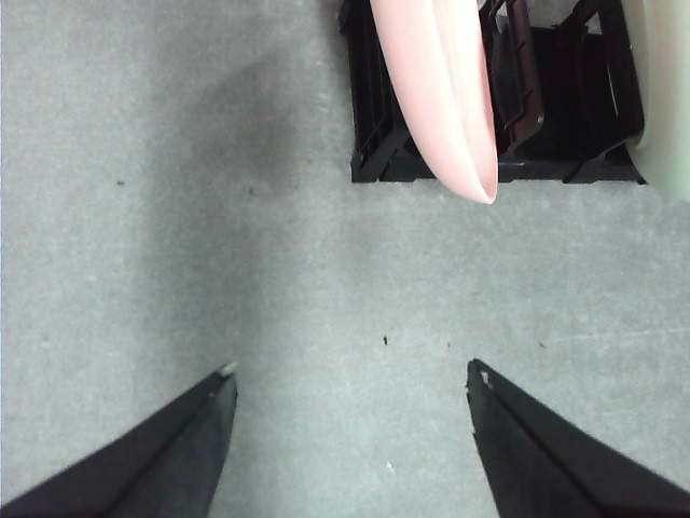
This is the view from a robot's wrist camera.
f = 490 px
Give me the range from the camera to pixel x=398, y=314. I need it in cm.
It's 31.2 centimetres away.

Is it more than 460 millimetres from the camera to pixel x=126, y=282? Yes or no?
no

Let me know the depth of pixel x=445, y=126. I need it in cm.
I'd say 19.8 centimetres.

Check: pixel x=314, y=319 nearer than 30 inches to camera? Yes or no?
yes

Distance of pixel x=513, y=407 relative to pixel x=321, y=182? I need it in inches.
Somewhere around 9.4 inches.

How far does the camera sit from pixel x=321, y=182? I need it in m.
Depth: 0.316 metres.

